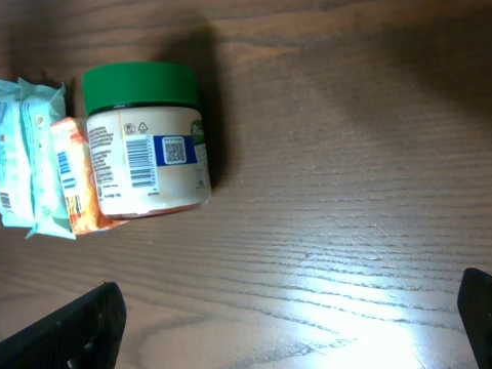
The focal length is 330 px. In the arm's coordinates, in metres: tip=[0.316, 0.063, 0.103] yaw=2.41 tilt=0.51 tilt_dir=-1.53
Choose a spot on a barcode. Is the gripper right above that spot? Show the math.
Barcode: pixel (138, 147)
Going straight down, the gripper lands at: (352, 228)
Gap right in the image: about -0.103 m
Gap up in the image: about 0.047 m
Image right, in the arm's axes = (cos(yaw), sin(yaw)) = (cos(2.41), sin(2.41)) = (-0.744, 0.668)
Image up, in the arm's axes = (-sin(yaw), cos(yaw)) = (-0.668, -0.744)
Move = gap right * image right + gap up * image up = -0.103 * (-0.744, 0.668) + 0.047 * (-0.668, -0.744) = (0.045, -0.104) m
Target = tip + move = (0.316, 0.063) + (0.045, -0.104) = (0.361, -0.041) m
Distance to move = sqrt(0.045^2 + (-0.104)^2) = 0.113 m
Lined up (within 0.02 m)? 0.113 >= 0.02, so no
